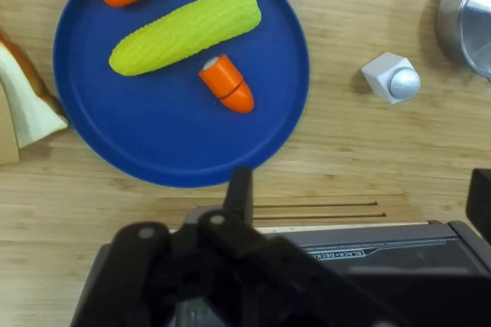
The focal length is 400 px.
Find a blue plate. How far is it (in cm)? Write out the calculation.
Location: (150, 118)
Opposite edges: (69, 118), (291, 9)
Span in pixels = sqrt((291 - 69)**2 + (118 - 9)**2) = 247 px
True span ~ 24.2 cm
Depth = focal length * true span / span in pixels = 400 * 24.2 / 247 = 39.2 cm
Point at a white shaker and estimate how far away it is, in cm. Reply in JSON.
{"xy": [391, 76], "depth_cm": 38.3}
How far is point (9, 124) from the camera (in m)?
0.36
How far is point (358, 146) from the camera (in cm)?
47.2
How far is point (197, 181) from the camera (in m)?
0.44
